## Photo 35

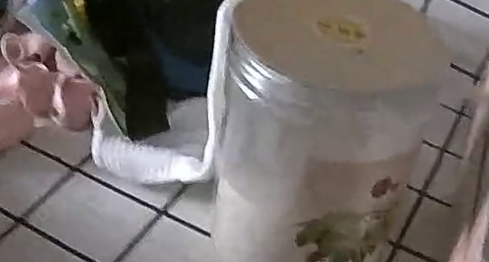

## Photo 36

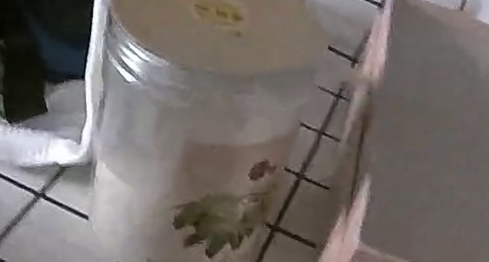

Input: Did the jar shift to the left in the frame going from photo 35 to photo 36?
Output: yes
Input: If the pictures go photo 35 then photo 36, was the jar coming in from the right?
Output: yes
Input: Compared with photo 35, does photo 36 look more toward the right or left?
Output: right
